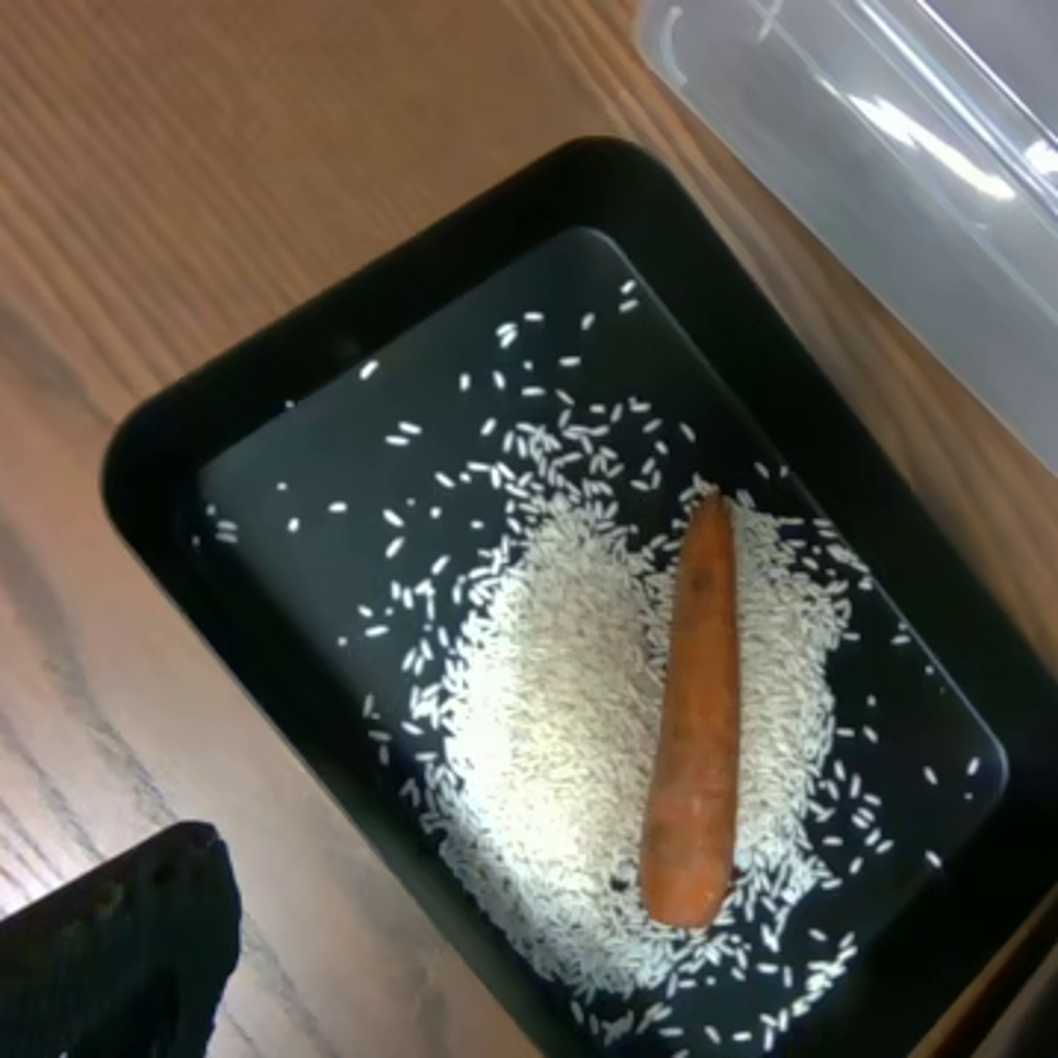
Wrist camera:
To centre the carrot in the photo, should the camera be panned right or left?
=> Right
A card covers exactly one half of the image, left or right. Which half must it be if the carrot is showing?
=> Left
